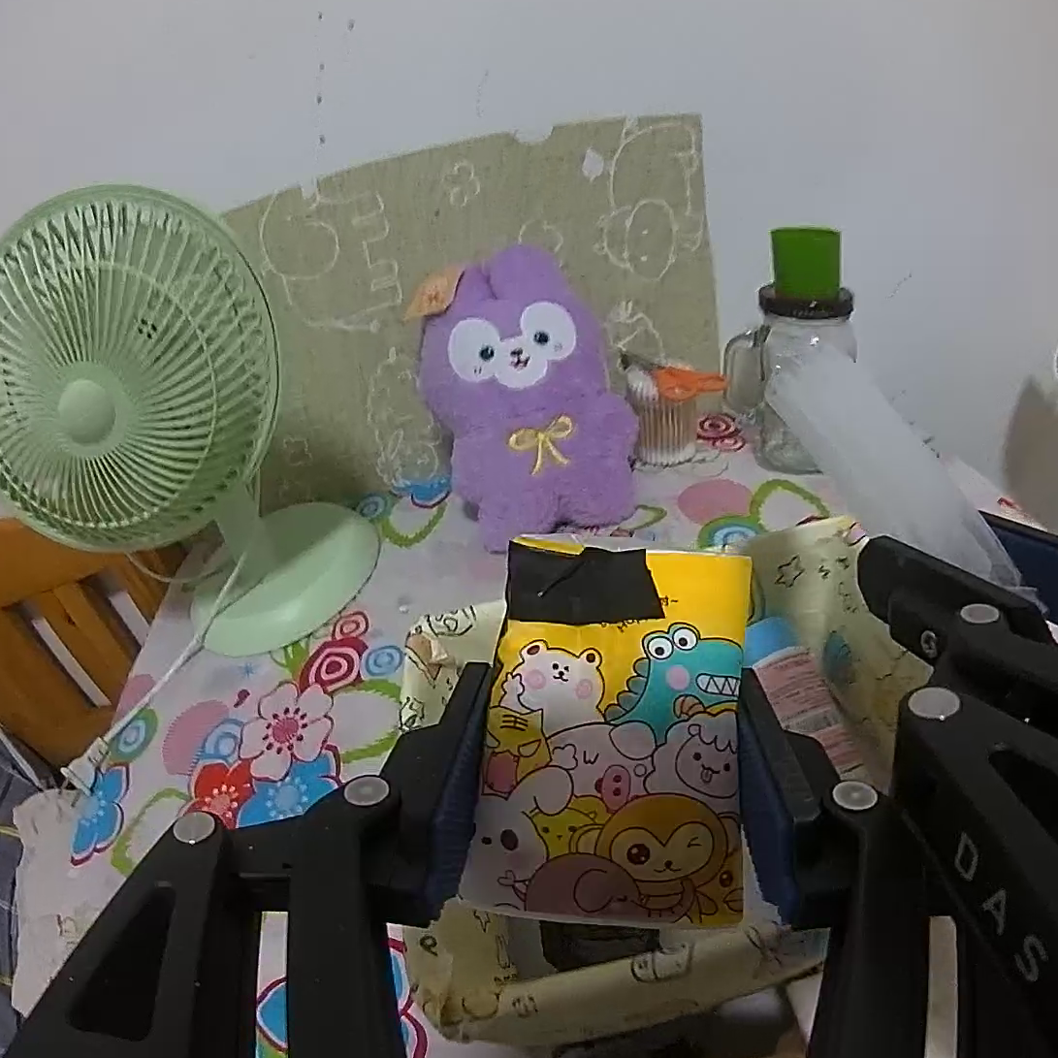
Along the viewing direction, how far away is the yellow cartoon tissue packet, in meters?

Maybe 0.090 meters.

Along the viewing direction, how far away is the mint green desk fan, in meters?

Maybe 0.212 meters.

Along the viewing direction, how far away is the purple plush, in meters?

Maybe 0.397 meters.

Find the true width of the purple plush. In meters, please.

I'd put it at 0.122 meters.

